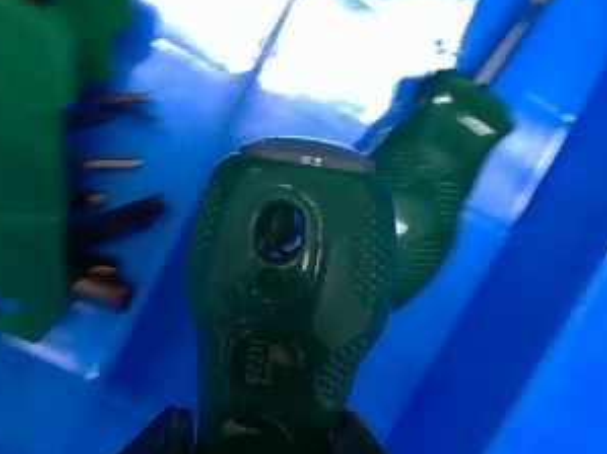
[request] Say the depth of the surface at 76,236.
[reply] ~7.6 inches
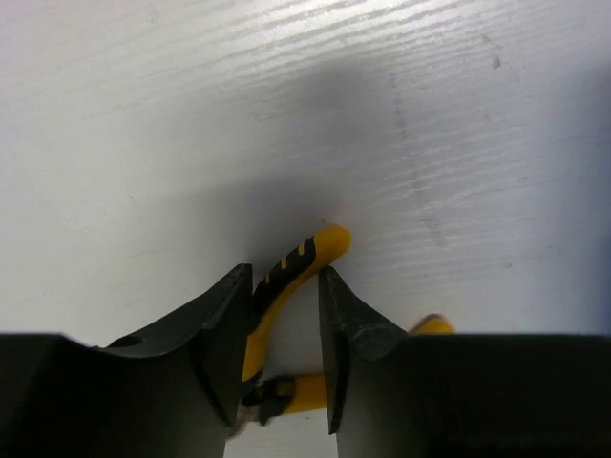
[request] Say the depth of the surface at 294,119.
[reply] ~5.0 inches
